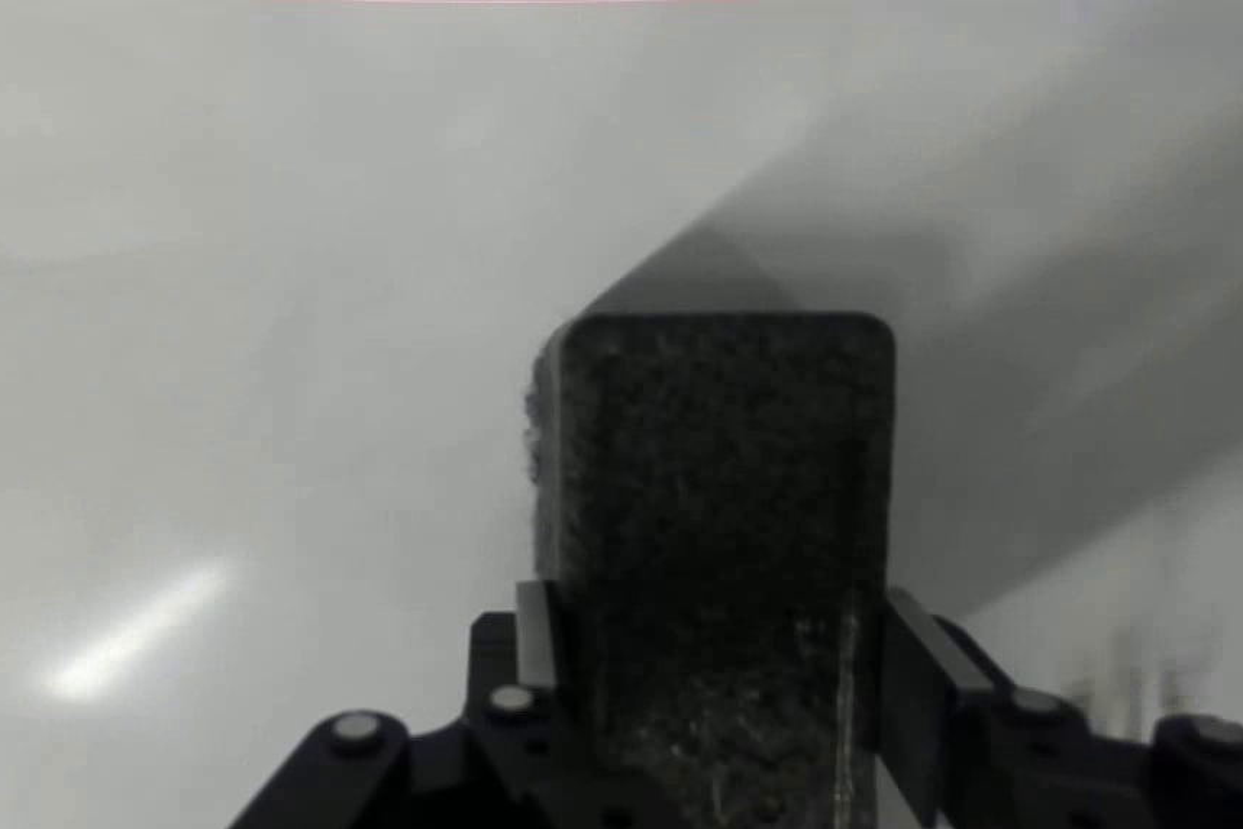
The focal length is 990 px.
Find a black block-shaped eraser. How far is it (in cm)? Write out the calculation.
Pixel: (722, 480)
Edge pixels: (554, 592), (881, 592)
Apparent span = 881 - 554 = 327 px
Physical span: about 4.9 cm
Distance from the camera = focal length * physical span / apparent span = 990 * 4.9 / 327 = 14.8 cm
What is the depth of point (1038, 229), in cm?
17.1
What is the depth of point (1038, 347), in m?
0.175
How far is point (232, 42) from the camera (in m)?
0.163
